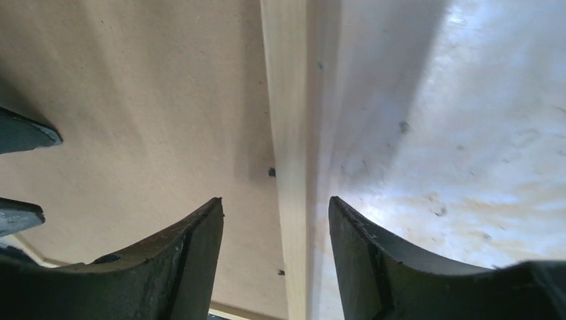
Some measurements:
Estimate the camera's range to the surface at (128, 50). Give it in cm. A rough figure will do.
The surface at (128, 50) sits about 13 cm away.
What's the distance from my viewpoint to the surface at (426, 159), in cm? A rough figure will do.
13 cm.
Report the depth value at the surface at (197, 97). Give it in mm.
137 mm, roughly.
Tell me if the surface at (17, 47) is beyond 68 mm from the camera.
yes
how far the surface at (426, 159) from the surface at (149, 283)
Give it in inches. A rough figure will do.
About 5 in apart.
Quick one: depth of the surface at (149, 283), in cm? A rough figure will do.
Roughly 6 cm.
